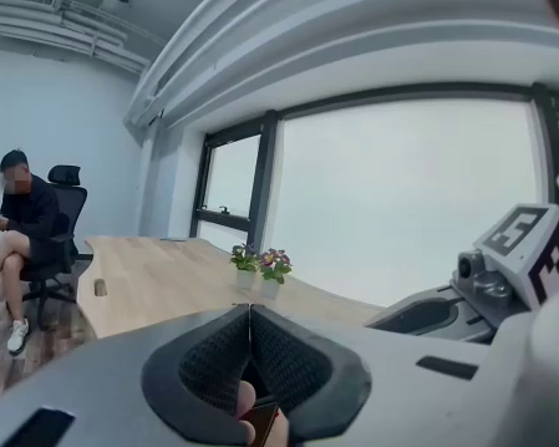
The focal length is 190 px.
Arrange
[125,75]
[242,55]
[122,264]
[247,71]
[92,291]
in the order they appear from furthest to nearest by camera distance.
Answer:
[125,75], [247,71], [242,55], [122,264], [92,291]

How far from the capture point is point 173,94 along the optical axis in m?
1.285

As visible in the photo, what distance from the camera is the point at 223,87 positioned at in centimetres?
125.9

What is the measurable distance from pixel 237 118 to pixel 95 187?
202.2 centimetres

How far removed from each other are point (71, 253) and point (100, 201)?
51.05 inches

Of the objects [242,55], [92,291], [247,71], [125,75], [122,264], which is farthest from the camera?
[125,75]

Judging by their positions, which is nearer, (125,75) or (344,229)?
(344,229)

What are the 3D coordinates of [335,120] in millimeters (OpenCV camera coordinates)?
(375, -651, 1110)

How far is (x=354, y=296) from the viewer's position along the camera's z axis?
3.350 feet

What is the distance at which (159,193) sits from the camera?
1855 millimetres

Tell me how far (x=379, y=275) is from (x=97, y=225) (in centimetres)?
296.9

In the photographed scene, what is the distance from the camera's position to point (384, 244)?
37.44 inches

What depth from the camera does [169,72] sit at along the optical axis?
5.209 feet

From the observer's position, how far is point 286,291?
0.648 metres

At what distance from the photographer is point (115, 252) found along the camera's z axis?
2.059 feet

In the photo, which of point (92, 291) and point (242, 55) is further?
point (242, 55)

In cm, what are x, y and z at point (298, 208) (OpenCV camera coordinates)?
(12.5, -9.9, 125.8)

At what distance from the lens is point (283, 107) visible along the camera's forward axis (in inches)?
48.69

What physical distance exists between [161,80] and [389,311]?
292.9cm

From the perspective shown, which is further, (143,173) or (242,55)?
(143,173)

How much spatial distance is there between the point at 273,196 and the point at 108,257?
1075mm

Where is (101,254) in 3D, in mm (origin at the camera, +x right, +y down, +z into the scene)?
(-718, 139, 559)

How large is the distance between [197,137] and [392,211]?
1.843m
